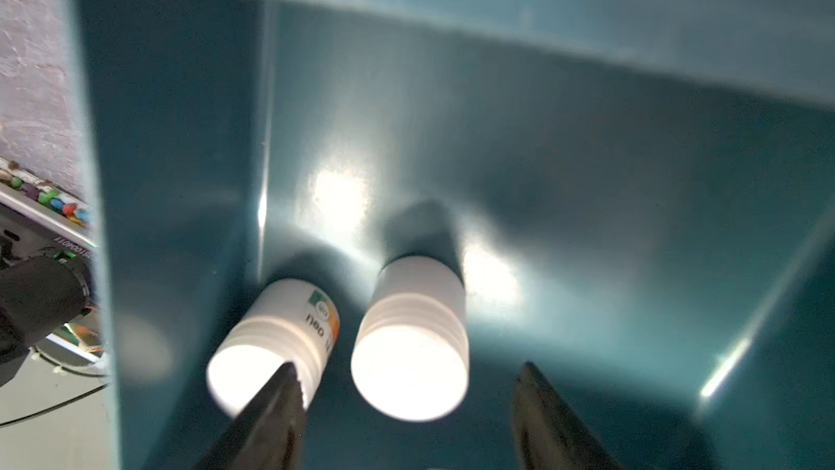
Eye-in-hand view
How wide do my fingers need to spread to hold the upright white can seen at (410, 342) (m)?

0.034 m

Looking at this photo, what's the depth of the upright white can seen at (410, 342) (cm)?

10.2 cm

